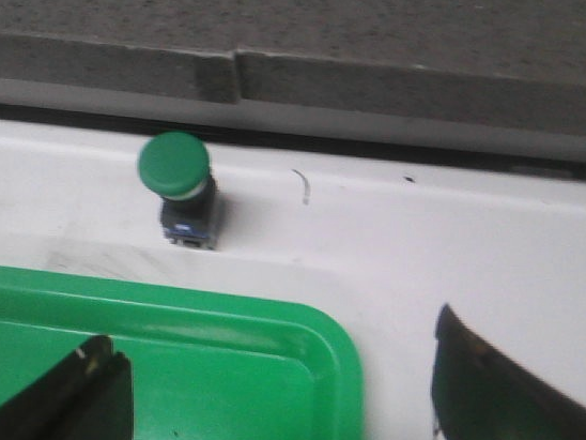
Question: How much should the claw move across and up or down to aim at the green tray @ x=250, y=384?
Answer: Left by 13 millimeters, then down by 113 millimeters.

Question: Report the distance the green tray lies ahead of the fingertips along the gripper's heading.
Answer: Around 143 millimeters.

